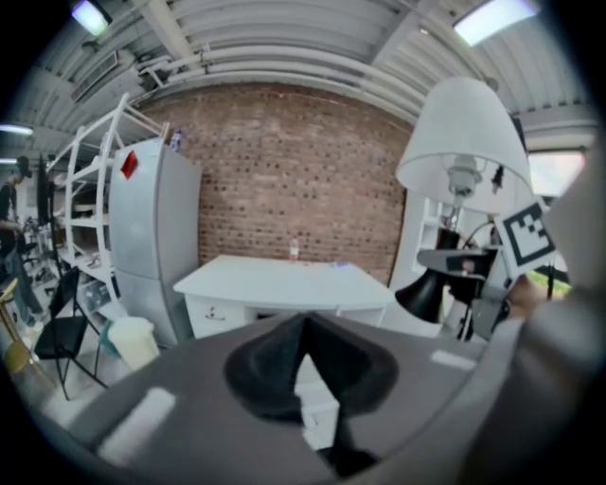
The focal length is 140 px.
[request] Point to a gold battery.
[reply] The camera can't see the gold battery from here.
[request] At which pixel can you see any table, and how far away, in metres?
[reply] (x=283, y=279), 0.85 m
